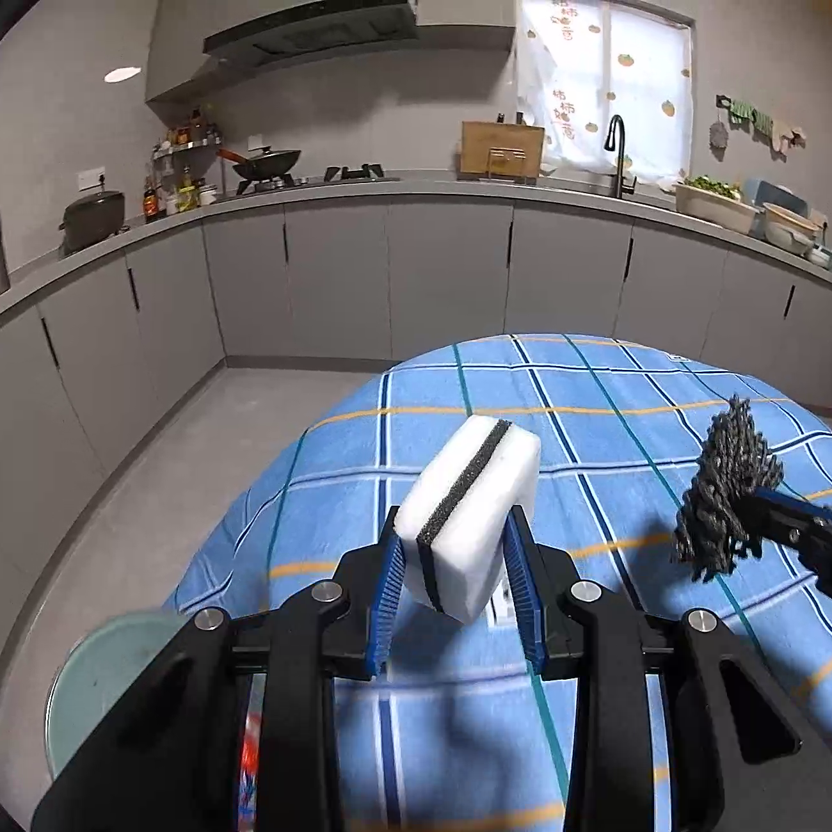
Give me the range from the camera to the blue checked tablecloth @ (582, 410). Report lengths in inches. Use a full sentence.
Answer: The camera sees the blue checked tablecloth at a depth of 14.8 inches.
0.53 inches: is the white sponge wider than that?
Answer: yes
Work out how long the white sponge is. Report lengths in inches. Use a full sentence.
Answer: The maximum extent of the white sponge is roughly 2.7 inches.
